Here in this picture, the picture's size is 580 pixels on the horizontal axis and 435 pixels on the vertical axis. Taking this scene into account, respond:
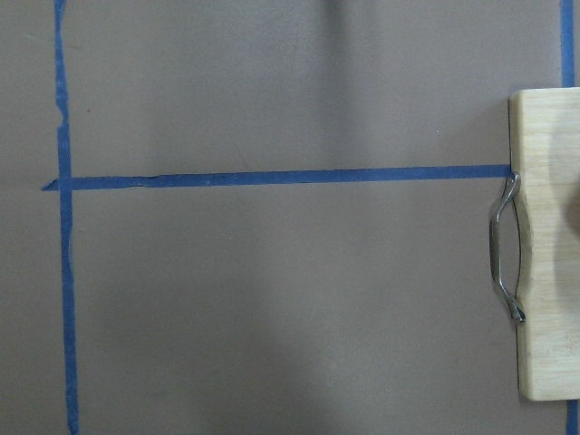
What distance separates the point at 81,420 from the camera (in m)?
0.338

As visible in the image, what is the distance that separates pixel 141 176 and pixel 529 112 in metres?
0.304

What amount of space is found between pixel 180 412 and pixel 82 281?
0.434ft

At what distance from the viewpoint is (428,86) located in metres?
0.332

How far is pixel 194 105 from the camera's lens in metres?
0.333

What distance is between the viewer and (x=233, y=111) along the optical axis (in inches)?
13.11

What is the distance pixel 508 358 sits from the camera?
0.336 metres

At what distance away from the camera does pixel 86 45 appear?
33.2 centimetres

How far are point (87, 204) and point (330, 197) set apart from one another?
19.4 cm

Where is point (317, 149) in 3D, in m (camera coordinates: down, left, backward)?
(-0.053, -0.021, -0.334)

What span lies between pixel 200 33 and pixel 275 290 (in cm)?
21.3

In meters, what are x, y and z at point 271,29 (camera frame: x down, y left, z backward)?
(-0.148, 0.016, -0.332)

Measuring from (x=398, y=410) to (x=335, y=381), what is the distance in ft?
0.181

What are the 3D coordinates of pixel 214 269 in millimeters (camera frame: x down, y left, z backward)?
(43, 62, -335)

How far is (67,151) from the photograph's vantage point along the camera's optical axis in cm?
33.4

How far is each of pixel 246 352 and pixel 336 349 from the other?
72mm

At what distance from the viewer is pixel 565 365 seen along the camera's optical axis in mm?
320

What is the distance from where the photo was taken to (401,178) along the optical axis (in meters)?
0.334
